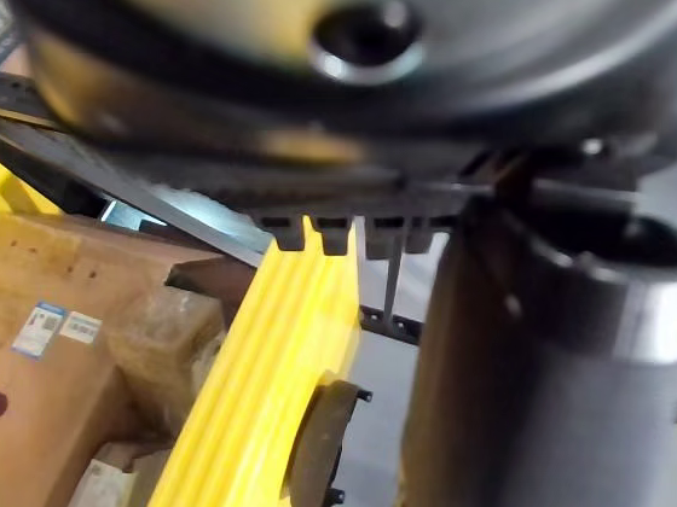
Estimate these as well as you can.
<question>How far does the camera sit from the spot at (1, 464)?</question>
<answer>roughly 38.4 cm</answer>
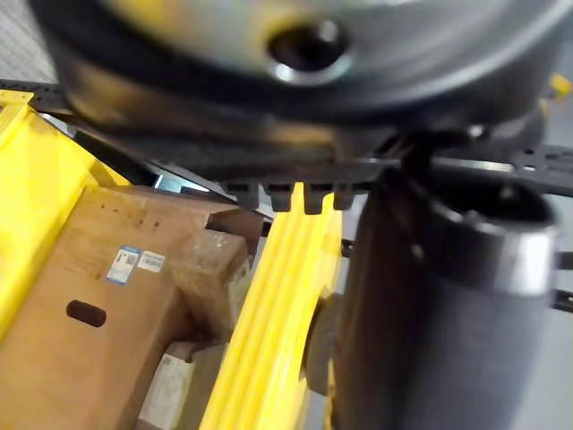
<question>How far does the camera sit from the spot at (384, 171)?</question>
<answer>roughly 6.0 cm</answer>
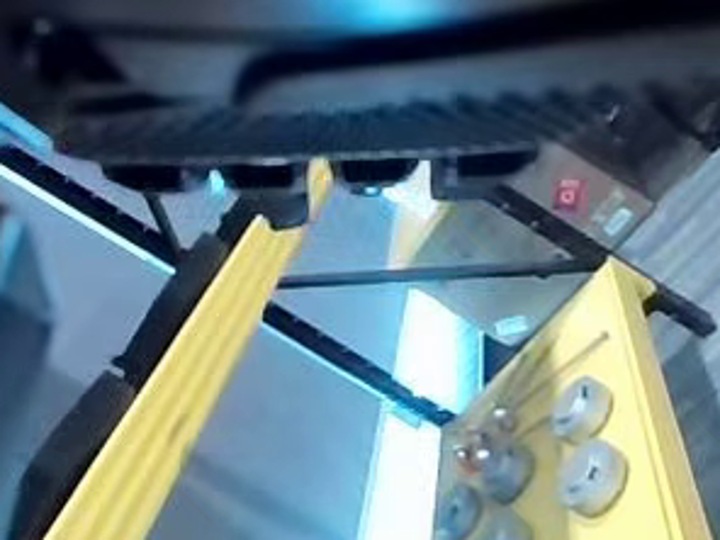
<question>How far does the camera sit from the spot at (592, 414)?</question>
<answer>roughly 98.3 cm</answer>
